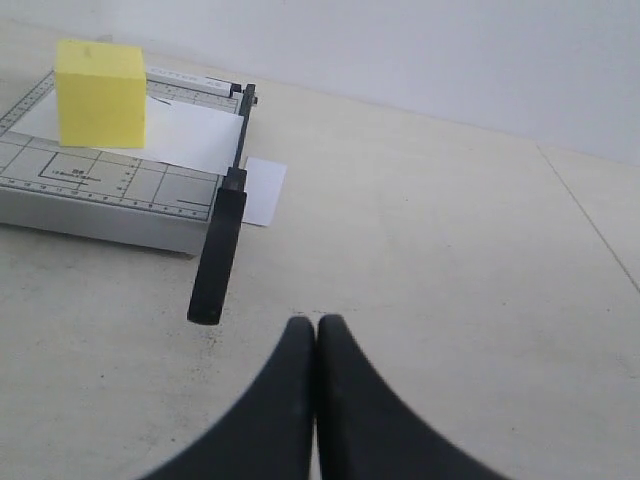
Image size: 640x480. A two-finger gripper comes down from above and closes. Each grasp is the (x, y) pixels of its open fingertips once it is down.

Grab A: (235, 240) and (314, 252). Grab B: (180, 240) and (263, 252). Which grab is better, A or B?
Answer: B

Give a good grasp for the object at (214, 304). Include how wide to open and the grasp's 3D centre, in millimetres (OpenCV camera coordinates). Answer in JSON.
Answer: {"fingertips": [[182, 268], [249, 279]], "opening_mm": 40, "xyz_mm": [-62, 33, 300]}

